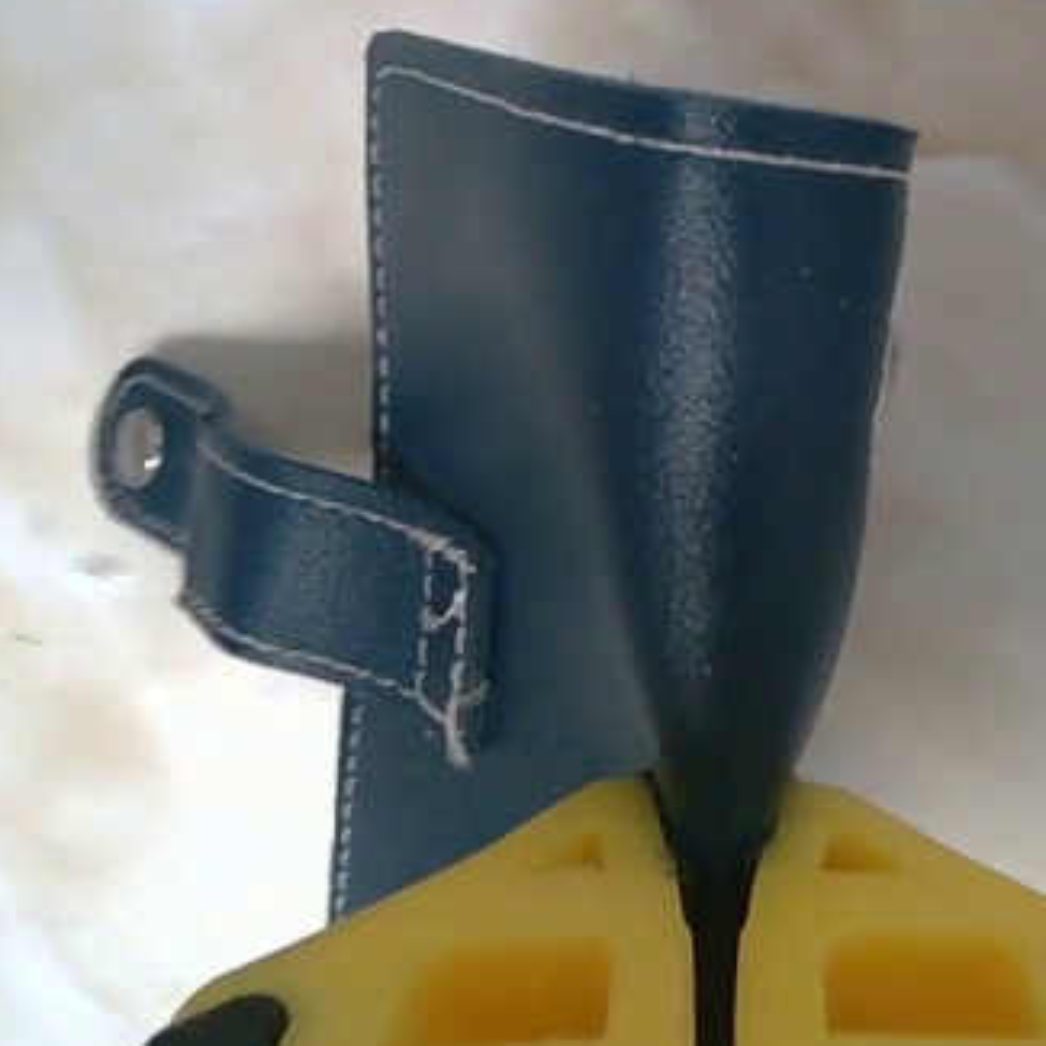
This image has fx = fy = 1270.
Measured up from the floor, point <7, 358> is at 0 cm.
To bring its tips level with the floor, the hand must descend 6 cm.
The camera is 15 cm above the floor.
